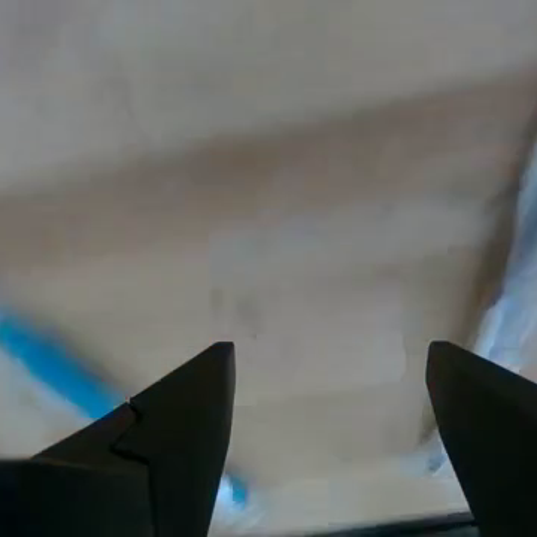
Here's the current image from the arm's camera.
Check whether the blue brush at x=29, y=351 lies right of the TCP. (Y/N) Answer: N
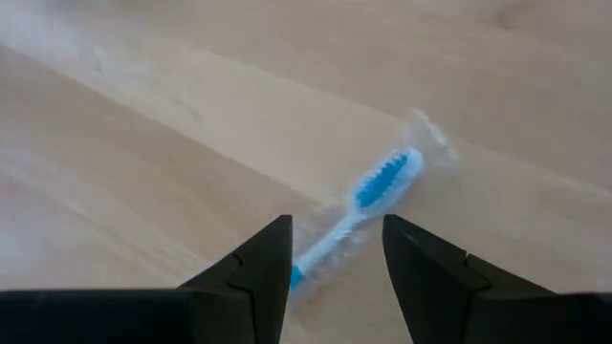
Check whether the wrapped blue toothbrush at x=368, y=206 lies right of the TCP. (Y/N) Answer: Y
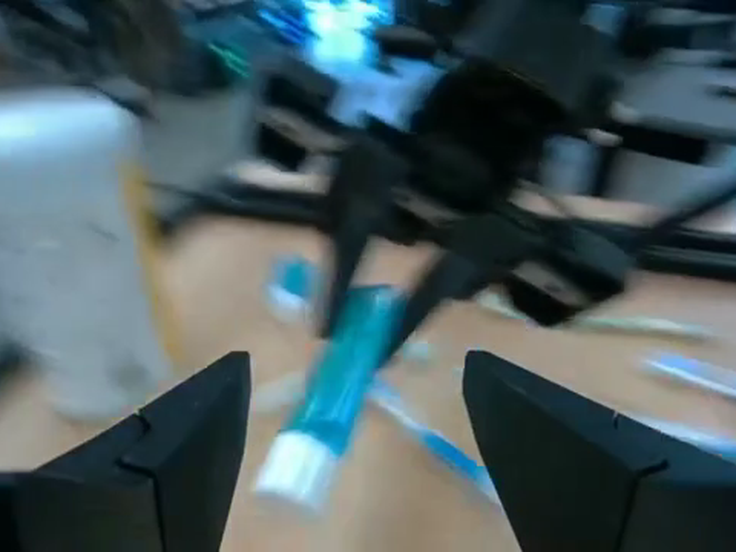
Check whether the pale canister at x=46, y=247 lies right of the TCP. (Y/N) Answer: N
